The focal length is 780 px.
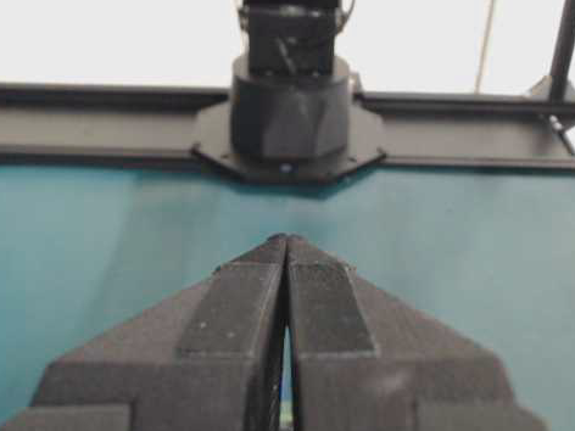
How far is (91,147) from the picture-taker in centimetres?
75.0

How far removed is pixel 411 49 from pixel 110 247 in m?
0.80

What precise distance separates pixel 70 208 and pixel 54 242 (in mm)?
57

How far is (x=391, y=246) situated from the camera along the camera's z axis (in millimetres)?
617

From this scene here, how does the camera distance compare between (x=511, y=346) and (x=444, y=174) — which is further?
(x=444, y=174)

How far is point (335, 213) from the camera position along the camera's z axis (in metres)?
0.67

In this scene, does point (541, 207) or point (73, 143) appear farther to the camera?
point (73, 143)

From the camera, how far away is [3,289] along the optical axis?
56.3 cm

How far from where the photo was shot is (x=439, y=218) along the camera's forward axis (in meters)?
0.66

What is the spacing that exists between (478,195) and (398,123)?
0.581 ft

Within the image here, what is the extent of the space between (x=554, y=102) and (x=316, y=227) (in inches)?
15.56

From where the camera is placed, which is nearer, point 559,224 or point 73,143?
point 559,224

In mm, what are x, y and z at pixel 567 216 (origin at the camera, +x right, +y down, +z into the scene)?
(241, 0, 664)

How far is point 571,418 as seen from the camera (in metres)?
0.45

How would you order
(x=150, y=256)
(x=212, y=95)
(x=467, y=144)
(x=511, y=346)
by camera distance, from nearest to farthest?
(x=511, y=346)
(x=150, y=256)
(x=467, y=144)
(x=212, y=95)

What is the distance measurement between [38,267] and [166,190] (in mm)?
151

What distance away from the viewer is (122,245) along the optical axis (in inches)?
24.28

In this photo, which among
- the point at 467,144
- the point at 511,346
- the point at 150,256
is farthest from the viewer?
the point at 467,144

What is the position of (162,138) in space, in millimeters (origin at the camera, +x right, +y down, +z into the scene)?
(-127, -79, 796)

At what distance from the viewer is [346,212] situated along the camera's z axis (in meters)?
0.67

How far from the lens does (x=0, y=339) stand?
20.17 inches

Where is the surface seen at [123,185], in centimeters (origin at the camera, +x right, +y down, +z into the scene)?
(-14.9, -2.7, 71.0)

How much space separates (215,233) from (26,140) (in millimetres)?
274
